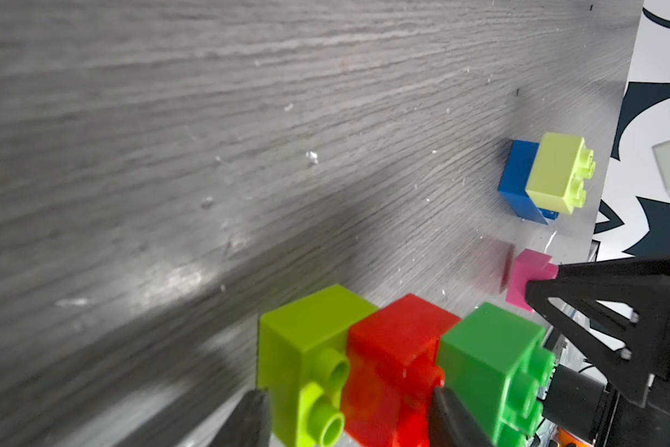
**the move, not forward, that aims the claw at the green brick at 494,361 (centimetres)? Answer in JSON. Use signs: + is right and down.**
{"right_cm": 3.8, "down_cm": -1.5}

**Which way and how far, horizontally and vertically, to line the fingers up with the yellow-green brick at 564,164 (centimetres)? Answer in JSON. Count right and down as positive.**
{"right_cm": 11.6, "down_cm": -1.8}

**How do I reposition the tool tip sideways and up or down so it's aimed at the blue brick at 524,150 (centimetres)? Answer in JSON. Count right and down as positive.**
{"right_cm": 10.6, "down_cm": -1.7}

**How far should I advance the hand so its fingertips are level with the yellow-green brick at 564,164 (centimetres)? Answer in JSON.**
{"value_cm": 11.7}

